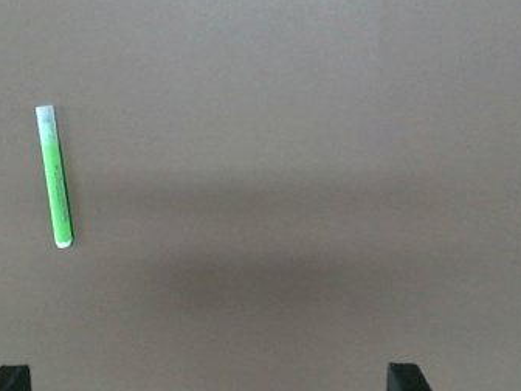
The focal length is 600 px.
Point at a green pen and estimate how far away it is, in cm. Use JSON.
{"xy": [45, 112], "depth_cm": 53.9}
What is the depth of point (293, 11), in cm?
52.4
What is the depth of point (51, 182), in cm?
54.4
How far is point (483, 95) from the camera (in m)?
0.53
